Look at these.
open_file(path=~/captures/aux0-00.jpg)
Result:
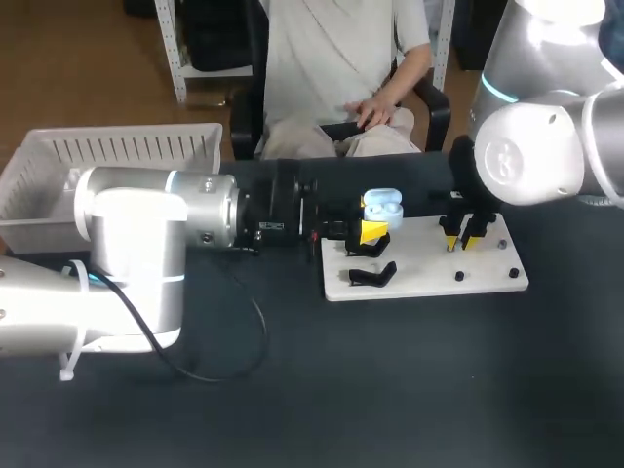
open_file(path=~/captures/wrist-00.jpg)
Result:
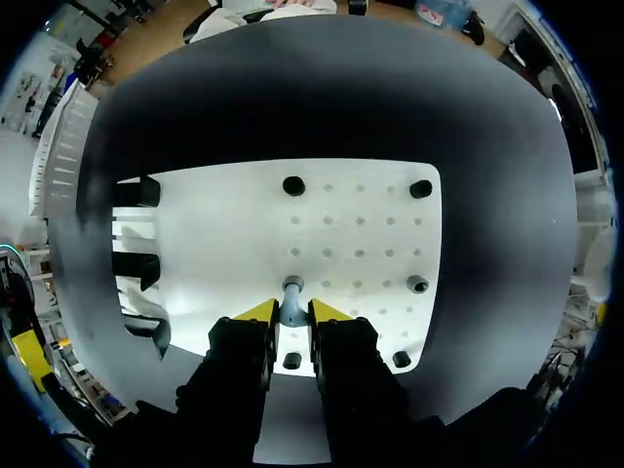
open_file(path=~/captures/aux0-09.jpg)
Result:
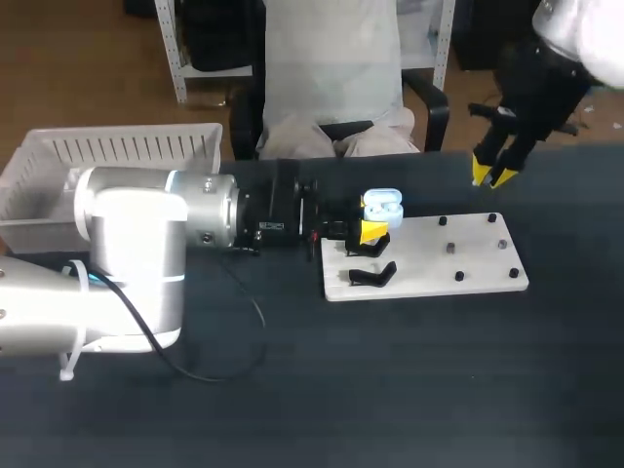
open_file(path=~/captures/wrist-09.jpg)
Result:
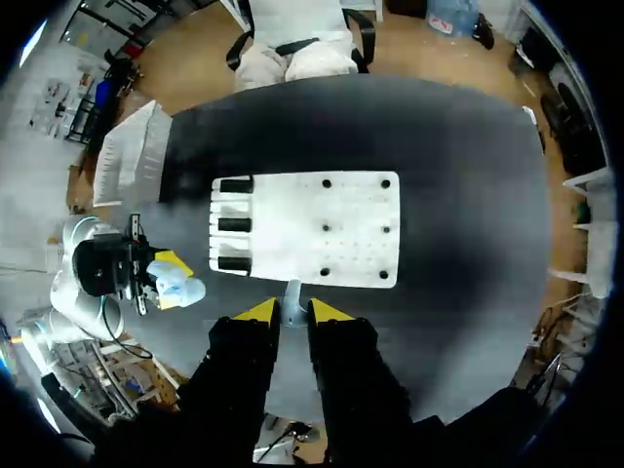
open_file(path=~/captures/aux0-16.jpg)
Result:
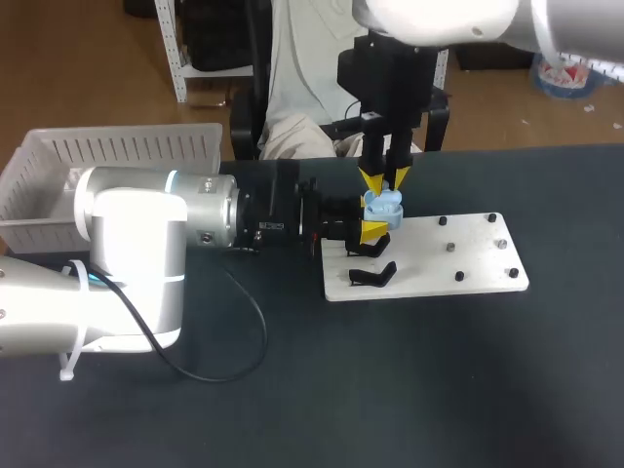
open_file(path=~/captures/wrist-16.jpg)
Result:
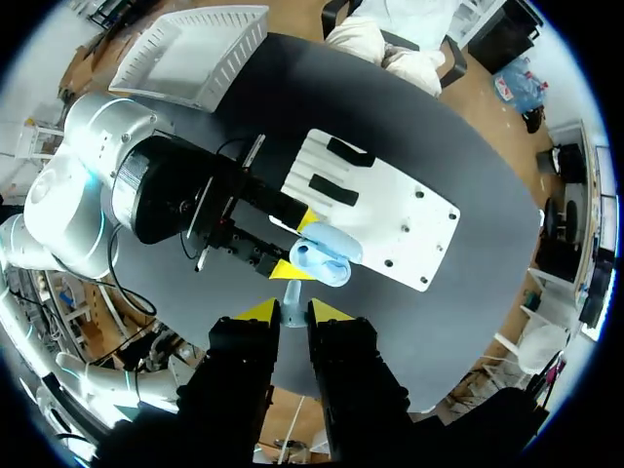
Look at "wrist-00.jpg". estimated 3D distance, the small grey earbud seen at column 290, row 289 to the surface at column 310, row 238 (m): 0.034
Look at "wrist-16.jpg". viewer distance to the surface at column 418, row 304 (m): 0.315
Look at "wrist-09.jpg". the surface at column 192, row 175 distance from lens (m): 0.358
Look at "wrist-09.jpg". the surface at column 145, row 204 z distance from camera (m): 0.404
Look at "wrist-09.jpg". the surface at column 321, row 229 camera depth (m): 0.282
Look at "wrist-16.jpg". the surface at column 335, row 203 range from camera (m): 0.300
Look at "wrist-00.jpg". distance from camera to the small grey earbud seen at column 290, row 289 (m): 0.111
